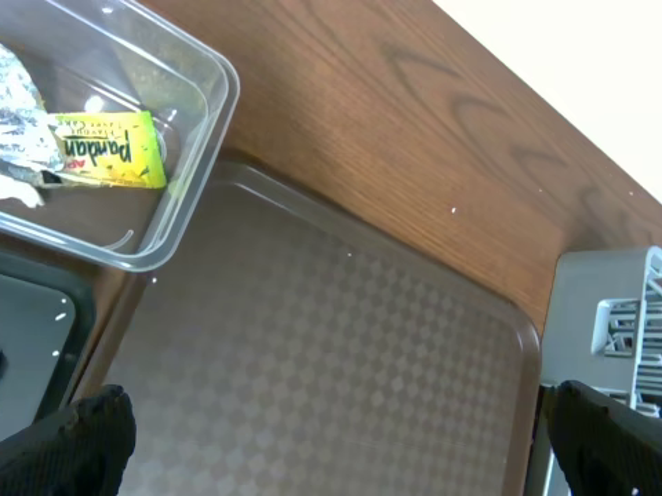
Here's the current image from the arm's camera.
Tell me the distance from the camera to the point at (22, 266). From the lens, the point at (22, 266) is about 271 mm away.
At what distance from the camera does the point at (545, 431) appear? The range from the camera to the point at (545, 431) is 459 mm.
Which of the yellow-green wrapper @ (106, 146) and the point at (533, 26) is the camera farther from? Between the yellow-green wrapper @ (106, 146) and the point at (533, 26), the more distant from the lens is the point at (533, 26).
Estimate the distance between the camera and the point at (293, 254). The point at (293, 254) sits 364 mm from the camera.
